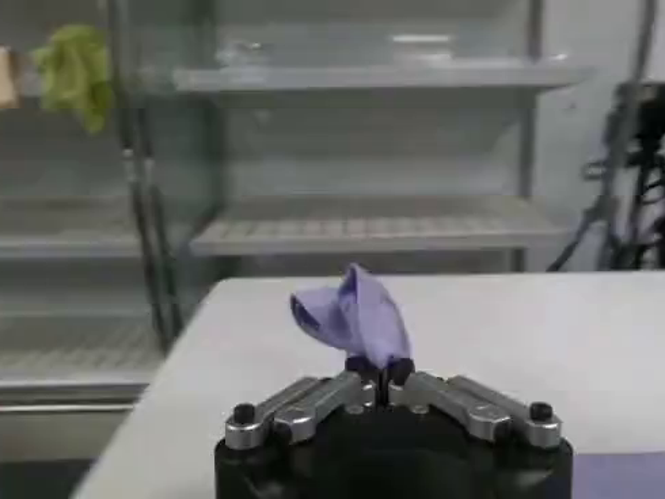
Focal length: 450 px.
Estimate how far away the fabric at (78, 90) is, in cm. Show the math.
Real span: about 20.6 cm
Edge pixels: (65, 27), (86, 129)
Apparent span = sqrt((86 - 65)^2 + (129 - 27)^2) = 104 px
Distance = focal length * real span / apparent span = 450 * 20.6 / 104 = 89.1 cm
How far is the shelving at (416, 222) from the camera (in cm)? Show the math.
Real span: about 89.9 cm
Edge pixels: (207, 227), (556, 219)
Apparent span = sqrt((556 - 207)^2 + (227 - 219)^2) = 349 px
Distance = focal length * real span / apparent span = 450 * 89.9 / 349 = 115.9 cm
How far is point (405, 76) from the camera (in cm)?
92.8
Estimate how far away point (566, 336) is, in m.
0.508
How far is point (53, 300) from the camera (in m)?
1.458
